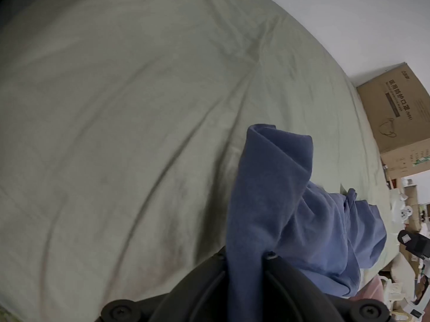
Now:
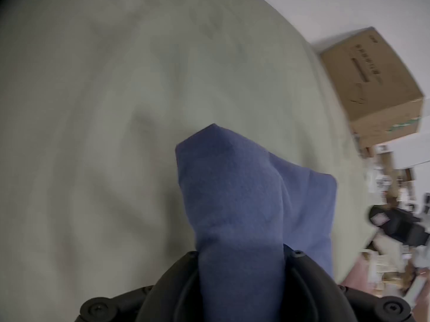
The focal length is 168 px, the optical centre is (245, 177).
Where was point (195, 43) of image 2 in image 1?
[283, 78]
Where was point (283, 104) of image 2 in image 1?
[334, 132]
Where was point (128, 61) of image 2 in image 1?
[250, 83]
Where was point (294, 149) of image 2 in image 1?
[340, 167]
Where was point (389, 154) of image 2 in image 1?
[414, 188]
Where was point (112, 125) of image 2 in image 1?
[249, 124]
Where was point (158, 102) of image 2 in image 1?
[272, 117]
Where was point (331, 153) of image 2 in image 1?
[364, 177]
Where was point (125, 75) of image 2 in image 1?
[251, 93]
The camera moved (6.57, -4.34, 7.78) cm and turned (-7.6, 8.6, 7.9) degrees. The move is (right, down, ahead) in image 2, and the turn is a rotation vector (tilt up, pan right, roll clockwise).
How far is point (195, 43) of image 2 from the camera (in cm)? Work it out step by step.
In image 1: (283, 78)
Lens distortion: too large to triangulate
Depth ~ 16.5 cm
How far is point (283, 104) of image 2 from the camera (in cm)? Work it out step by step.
In image 1: (334, 132)
Lens distortion: too large to triangulate
Depth ~ 27.2 cm
